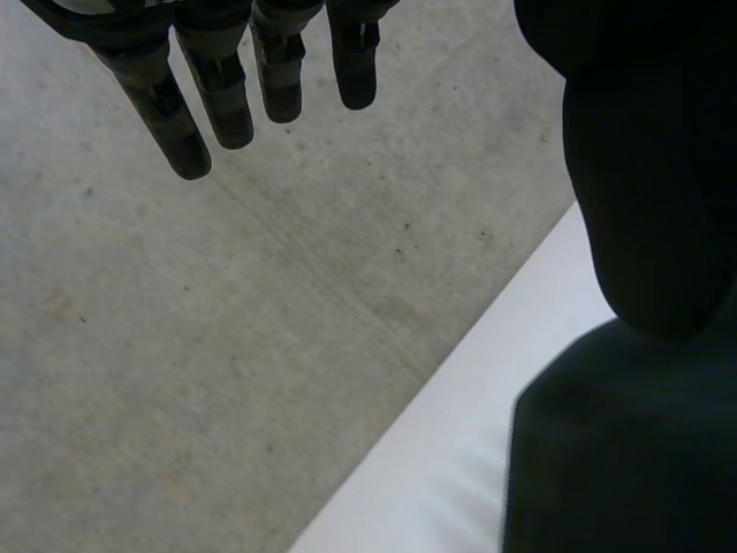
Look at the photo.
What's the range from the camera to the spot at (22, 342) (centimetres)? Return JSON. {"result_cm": 52.4}
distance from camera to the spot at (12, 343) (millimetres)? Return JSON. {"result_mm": 522}
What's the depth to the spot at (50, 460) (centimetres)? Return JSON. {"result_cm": 51.3}
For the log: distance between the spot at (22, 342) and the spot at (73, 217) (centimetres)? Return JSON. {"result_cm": 16.0}
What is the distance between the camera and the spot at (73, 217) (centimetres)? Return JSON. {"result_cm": 55.7}
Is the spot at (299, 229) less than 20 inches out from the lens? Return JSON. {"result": false}
